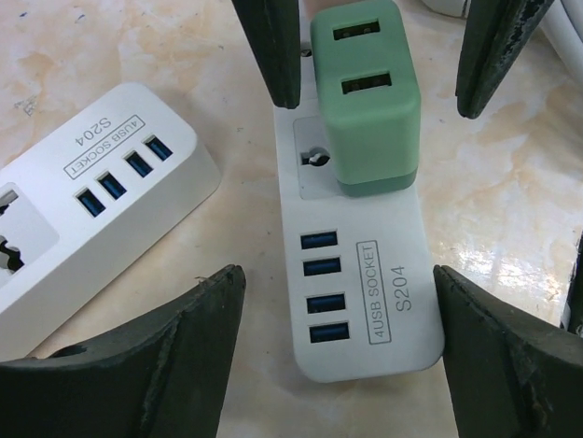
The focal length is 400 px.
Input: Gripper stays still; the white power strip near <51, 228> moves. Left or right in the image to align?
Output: right
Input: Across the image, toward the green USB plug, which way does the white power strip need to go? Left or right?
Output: right
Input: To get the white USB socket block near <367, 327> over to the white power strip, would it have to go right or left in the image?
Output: left
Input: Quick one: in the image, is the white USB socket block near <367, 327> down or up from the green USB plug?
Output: down
